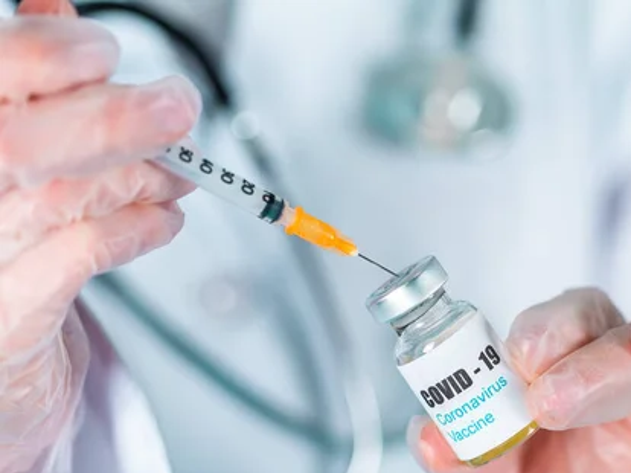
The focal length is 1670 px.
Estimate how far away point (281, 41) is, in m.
0.55
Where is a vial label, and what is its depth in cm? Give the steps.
Pixel: (470, 389)
Opposite edges: (450, 337), (493, 447)
Size in the image = √((493 - 450)² + (447 - 337)²) = 118 px
True size ≈ 2.7 cm
Distance from the camera = focal length × true size / size in the image = 1670 × 2.7 / 118 = 38.2 cm
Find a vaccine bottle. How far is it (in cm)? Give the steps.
Pixel: (453, 363)
Opposite edges: (400, 273), (506, 452)
Size in the image = √((506 - 400)² + (452 - 273)²) = 208 px
True size ≈ 4.8 cm
Distance from the camera = focal length × true size / size in the image = 1670 × 4.8 / 208 = 38.5 cm
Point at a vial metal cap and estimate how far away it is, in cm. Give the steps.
Pixel: (407, 290)
Opposite edges: (371, 313), (442, 267)
Size in the image = √((442 - 371)² + (313 - 267)²) = 85 px
True size ≈ 2.0 cm
Distance from the camera = focal length × true size / size in the image = 1670 × 2.0 / 85 = 39.3 cm
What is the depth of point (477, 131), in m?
0.55
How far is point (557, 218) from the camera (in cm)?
57.2
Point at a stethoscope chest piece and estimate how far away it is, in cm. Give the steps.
Pixel: (438, 104)
Opposite edges: (366, 92), (514, 118)
Size in the image = √((514 - 366)² + (118 - 92)²) = 150 px
True size ≈ 4.9 cm
Distance from the camera = focal length × true size / size in the image = 1670 × 4.9 / 150 = 54.6 cm
